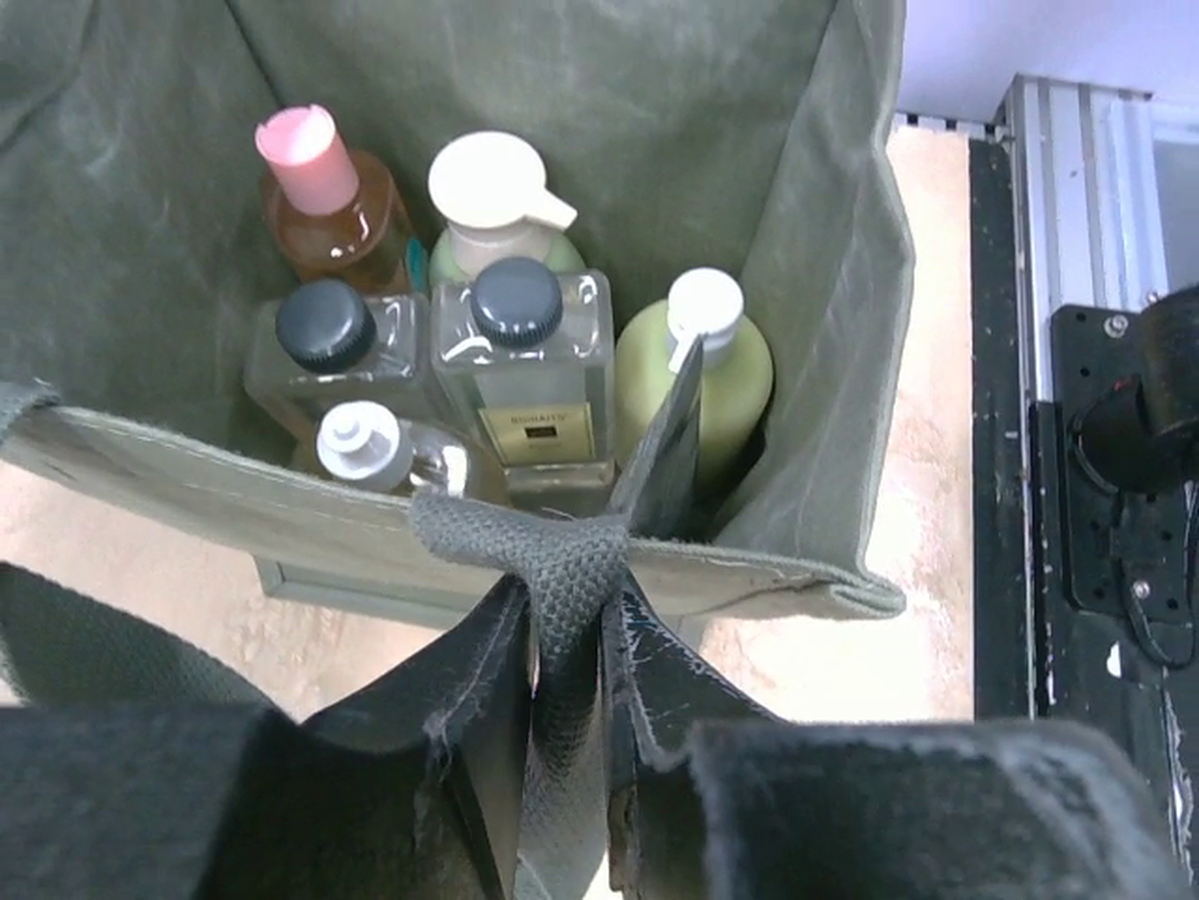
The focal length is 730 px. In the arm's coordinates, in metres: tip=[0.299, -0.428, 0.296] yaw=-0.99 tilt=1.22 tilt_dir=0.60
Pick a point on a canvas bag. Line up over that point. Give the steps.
Canvas bag: pixel (709, 130)
Where the gripper would land: (568, 578)
Offset right in the image ≈ 0.046 m
Offset up in the image ≈ 0.194 m
Image right, in the arm's axes = (cos(yaw), sin(yaw)) = (cos(-0.99), sin(-0.99)) = (0.549, -0.836)
Image up, in the arm's axes = (-sin(yaw), cos(yaw)) = (0.836, 0.549)
Move = offset right × image right + offset up × image up = 0.046 × (0.549, -0.836) + 0.194 × (0.836, 0.549) = (0.187, 0.068) m
Target = tip + move = (0.299, -0.428) + (0.187, 0.068) = (0.486, -0.360) m
Length of the move = √(0.187² + 0.068²) = 0.199 m
Lined up before the move (within 0.02 m)? 0.199 ≥ 0.02, so no
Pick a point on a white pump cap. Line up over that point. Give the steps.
White pump cap: pixel (364, 445)
Where the gripper would land: (568, 578)
Offset right in the image ≈ -0.078 m
Offset up in the image ≈ 0.065 m
Image right, in the arm's axes = (cos(yaw), sin(yaw)) = (cos(-0.99), sin(-0.99)) = (0.549, -0.836)
Image up, in the arm's axes = (-sin(yaw), cos(yaw)) = (0.836, 0.549)
Move = offset right × image right + offset up × image up = -0.078 × (0.549, -0.836) + 0.065 × (0.836, 0.549) = (0.012, 0.101) m
Target = tip + move = (0.299, -0.428) + (0.012, 0.101) = (0.311, -0.327) m
Length of the move = √(0.012² + 0.101²) = 0.102 m
Lined up before the move (within 0.02 m)? 0.102 ≥ 0.02, so no
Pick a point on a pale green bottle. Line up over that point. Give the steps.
Pale green bottle: pixel (701, 308)
Where the gripper would land: (568, 578)
Offset right in the image ≈ 0.043 m
Offset up in the image ≈ 0.133 m
Image right, in the arm's axes = (cos(yaw), sin(yaw)) = (cos(-0.99), sin(-0.99)) = (0.549, -0.836)
Image up, in the arm's axes = (-sin(yaw), cos(yaw)) = (0.836, 0.549)
Move = offset right × image right + offset up × image up = 0.043 × (0.549, -0.836) + 0.133 × (0.836, 0.549) = (0.135, 0.037) m
Target = tip + move = (0.299, -0.428) + (0.135, 0.037) = (0.434, -0.391) m
Length of the move = √(0.135² + 0.037²) = 0.140 m
Lined up before the move (within 0.02 m)? 0.140 ≥ 0.02, so no
